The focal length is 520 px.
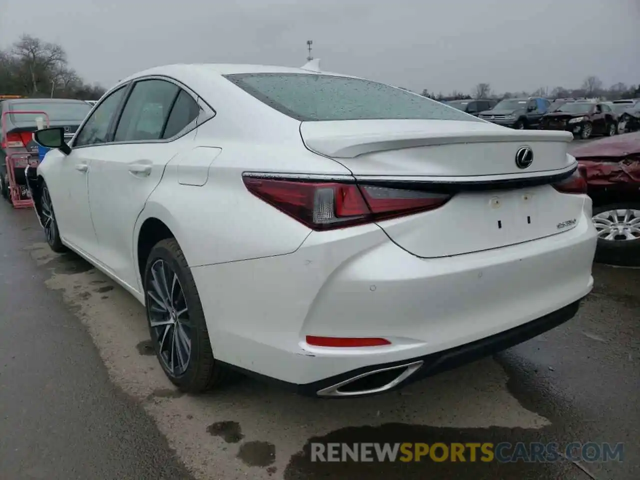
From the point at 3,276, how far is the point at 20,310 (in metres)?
1.00

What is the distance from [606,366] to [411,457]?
138cm

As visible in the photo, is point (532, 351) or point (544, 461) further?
point (532, 351)

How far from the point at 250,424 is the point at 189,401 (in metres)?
0.36

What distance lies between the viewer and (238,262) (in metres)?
1.91

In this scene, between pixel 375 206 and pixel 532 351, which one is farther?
pixel 532 351

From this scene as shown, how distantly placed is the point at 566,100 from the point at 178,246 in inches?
1296

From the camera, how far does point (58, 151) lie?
4.20 metres

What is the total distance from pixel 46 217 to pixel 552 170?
15.2ft

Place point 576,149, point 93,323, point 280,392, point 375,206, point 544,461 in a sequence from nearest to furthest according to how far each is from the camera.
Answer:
1. point 375,206
2. point 544,461
3. point 280,392
4. point 93,323
5. point 576,149

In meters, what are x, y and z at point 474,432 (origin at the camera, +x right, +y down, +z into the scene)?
(0.68, 0.84, 2.25)

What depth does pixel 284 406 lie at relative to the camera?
2.45m

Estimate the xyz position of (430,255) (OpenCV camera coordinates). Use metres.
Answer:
(0.38, 0.05, 1.77)

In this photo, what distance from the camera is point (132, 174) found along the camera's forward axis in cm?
274

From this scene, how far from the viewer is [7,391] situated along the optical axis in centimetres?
260

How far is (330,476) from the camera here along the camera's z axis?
2.00 meters

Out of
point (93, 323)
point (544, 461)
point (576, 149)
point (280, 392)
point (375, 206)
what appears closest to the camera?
point (375, 206)

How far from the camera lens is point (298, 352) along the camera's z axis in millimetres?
1766

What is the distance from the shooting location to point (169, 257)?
235 cm

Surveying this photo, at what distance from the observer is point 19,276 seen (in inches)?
174

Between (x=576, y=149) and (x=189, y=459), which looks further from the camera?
(x=576, y=149)

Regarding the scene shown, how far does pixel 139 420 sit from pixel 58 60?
266ft

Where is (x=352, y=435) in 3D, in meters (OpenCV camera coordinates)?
(0.14, 0.85, 2.24)
